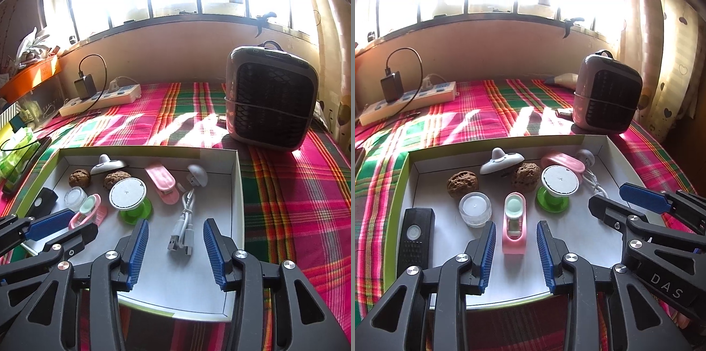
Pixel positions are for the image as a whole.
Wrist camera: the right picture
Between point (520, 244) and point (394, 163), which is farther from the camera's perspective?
point (394, 163)

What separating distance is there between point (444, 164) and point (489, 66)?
0.398 meters

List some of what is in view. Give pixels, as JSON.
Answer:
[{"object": "window", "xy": [516, 5]}]

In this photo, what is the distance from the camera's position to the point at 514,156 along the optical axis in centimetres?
15.5

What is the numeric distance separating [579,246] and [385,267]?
6.18 inches

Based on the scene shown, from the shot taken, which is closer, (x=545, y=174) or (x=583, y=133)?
(x=545, y=174)

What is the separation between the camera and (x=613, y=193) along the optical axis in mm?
182

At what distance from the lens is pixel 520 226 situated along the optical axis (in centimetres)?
12.1

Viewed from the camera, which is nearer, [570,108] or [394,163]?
[394,163]

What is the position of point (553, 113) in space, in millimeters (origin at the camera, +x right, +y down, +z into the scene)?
(44, -116, 297)

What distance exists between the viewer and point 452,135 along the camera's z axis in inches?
8.47

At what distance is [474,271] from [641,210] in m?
0.176

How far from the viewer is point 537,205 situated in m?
0.158

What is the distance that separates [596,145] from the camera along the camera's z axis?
209 mm

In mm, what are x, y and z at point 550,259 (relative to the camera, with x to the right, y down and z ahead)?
(11, 43, 78)

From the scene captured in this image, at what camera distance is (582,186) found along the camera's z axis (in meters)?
0.183

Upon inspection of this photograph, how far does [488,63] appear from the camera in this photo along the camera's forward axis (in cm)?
40.1

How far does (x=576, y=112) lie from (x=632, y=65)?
0.350 m
